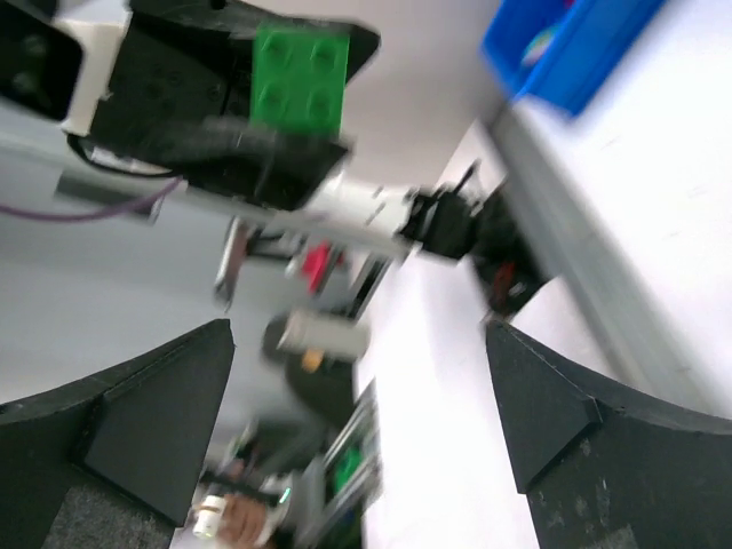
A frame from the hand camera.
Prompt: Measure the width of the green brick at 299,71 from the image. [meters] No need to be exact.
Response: 0.03

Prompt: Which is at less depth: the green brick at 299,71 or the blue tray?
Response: green brick

